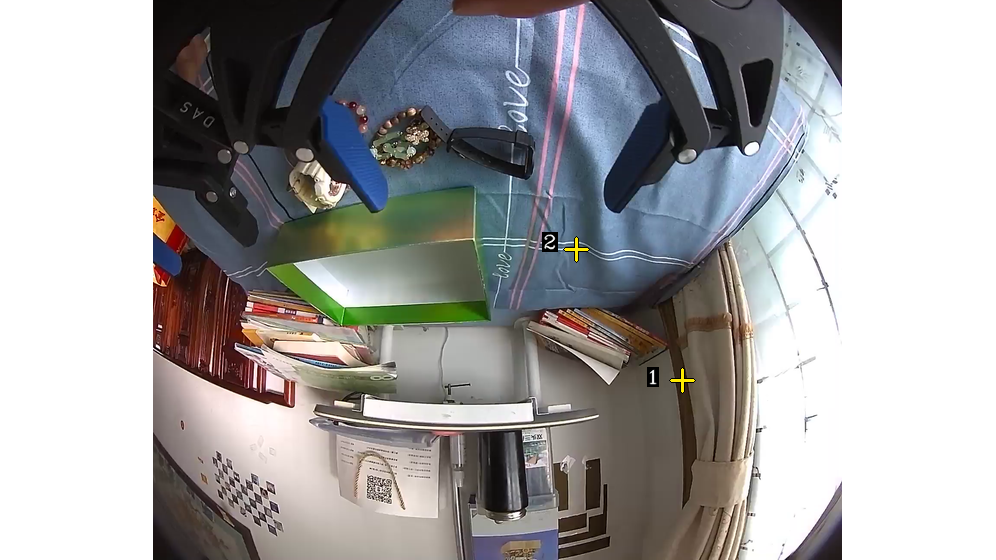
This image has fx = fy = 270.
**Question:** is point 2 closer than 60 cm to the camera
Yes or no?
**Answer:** yes

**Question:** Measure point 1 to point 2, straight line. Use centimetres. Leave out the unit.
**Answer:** 36.9

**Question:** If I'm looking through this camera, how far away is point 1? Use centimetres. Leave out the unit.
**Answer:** 42.4

